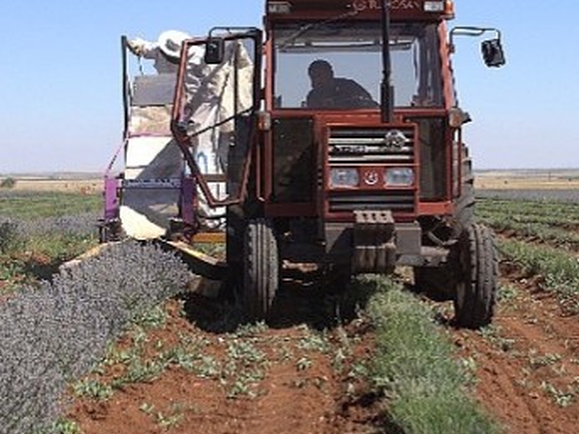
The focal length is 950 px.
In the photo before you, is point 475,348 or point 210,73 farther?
point 210,73

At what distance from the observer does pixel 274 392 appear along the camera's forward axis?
670 cm

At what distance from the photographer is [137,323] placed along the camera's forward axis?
8.72 meters

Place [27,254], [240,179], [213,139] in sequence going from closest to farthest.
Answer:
[240,179] < [213,139] < [27,254]

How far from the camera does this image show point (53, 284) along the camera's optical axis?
9706mm

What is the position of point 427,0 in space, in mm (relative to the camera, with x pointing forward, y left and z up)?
(9179, -1353, 2115)

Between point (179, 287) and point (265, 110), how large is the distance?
2338 mm

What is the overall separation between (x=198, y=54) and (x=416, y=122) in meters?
5.04

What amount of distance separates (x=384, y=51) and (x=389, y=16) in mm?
591

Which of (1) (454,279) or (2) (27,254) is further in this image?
(2) (27,254)

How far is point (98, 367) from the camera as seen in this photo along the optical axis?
270 inches

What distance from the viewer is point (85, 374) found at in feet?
20.7

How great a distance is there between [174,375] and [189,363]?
0.98 ft

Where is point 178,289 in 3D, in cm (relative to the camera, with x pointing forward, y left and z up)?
(1026, 119, -78)

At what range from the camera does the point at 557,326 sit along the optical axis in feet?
31.7

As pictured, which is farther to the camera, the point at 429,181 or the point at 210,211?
the point at 210,211

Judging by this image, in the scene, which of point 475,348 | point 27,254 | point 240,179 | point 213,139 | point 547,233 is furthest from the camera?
point 547,233

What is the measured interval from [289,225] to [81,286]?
2245mm

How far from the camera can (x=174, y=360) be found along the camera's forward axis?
755cm

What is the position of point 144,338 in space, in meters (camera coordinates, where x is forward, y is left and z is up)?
(8.13, 1.22, -1.03)

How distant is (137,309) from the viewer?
28.7 feet

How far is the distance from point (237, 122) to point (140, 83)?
13.8ft

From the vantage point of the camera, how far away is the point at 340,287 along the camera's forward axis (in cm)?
1119
